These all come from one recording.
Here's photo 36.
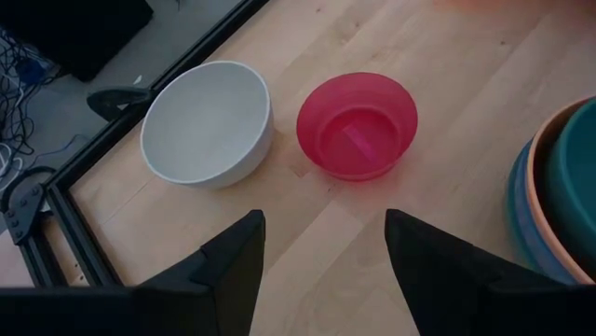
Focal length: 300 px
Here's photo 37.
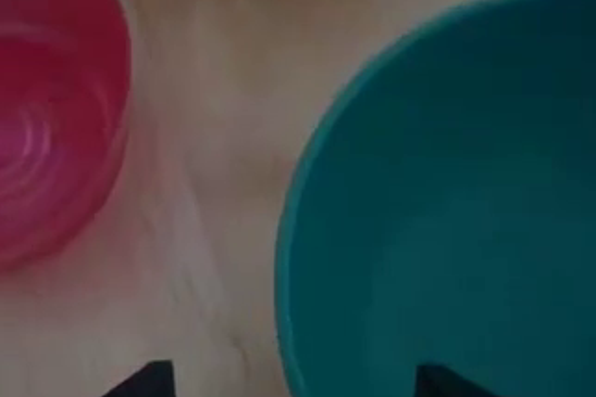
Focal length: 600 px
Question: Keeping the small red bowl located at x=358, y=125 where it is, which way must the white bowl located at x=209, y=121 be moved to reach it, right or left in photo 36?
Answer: Right

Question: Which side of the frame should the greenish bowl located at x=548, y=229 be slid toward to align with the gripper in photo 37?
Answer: Left

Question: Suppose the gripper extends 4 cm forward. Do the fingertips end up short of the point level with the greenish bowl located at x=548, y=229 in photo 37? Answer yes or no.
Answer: Yes

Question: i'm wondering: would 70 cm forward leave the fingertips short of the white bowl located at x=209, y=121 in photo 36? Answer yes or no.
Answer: No

